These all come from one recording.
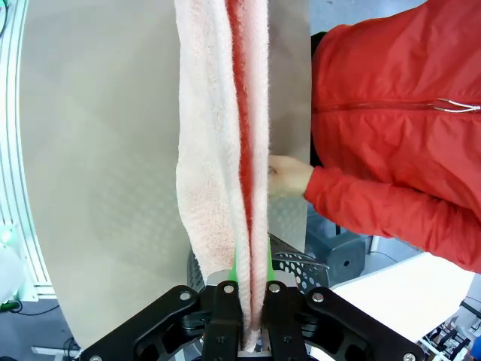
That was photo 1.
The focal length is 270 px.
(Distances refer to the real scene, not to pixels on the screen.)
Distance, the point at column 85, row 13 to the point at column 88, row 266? 51 centimeters
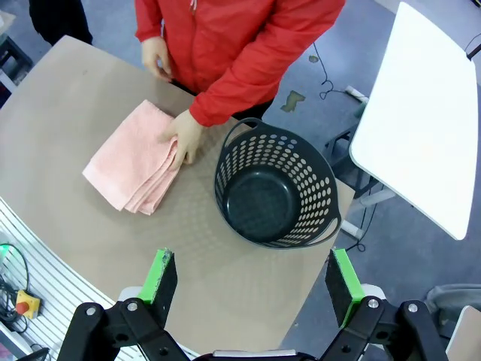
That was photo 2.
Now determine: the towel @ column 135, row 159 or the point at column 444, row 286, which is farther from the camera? the point at column 444, row 286
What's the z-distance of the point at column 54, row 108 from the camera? 71 centimeters
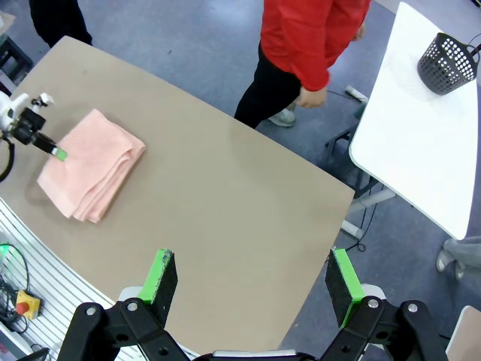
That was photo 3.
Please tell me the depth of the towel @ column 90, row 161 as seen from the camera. 63 centimeters
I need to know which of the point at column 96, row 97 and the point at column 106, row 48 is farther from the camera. the point at column 106, row 48
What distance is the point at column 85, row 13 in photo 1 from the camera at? 38 centimeters
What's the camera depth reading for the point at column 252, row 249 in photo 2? 68 centimeters
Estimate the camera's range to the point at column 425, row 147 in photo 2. 85 centimeters
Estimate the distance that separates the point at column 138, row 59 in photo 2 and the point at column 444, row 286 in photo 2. 283 centimeters
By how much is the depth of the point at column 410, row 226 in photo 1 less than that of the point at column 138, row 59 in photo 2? 141 centimeters
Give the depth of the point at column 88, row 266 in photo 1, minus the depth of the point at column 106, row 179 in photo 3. -13 centimeters
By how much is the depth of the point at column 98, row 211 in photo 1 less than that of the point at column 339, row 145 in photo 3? 126 centimeters
